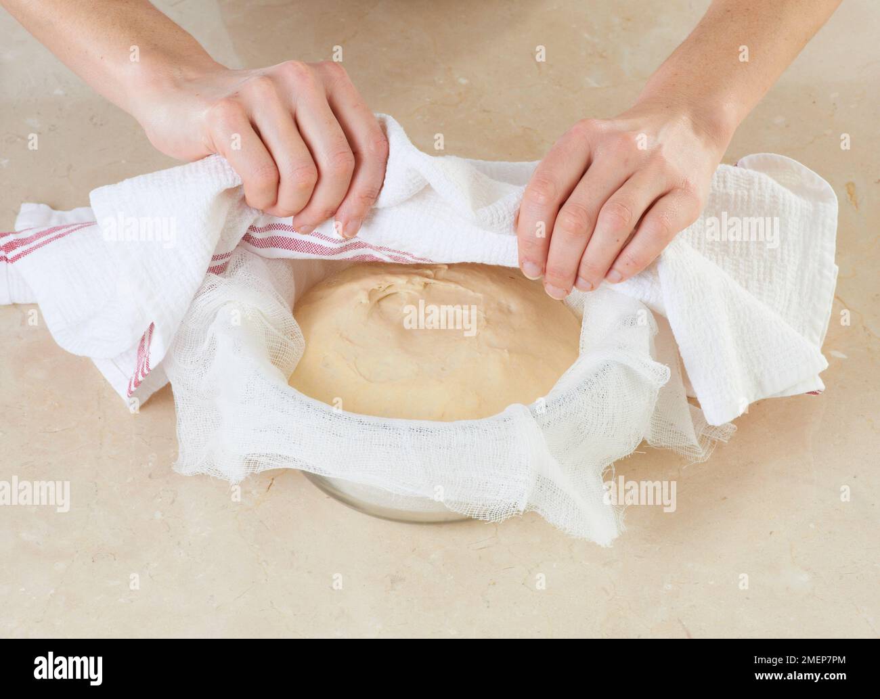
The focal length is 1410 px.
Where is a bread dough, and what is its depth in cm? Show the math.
Position in the image: (432, 341)
Edges: (305, 341), (577, 338)
Span in the image = √((577 - 305)² + (341 - 338)²) = 272 px
Actual span ≈ 16.5 cm
Depth = focal length × actual span / span in the image = 1410 × 16.5 / 272 = 85.5 cm
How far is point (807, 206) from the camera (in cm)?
91.6
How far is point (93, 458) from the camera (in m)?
0.881
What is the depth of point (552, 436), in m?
0.776
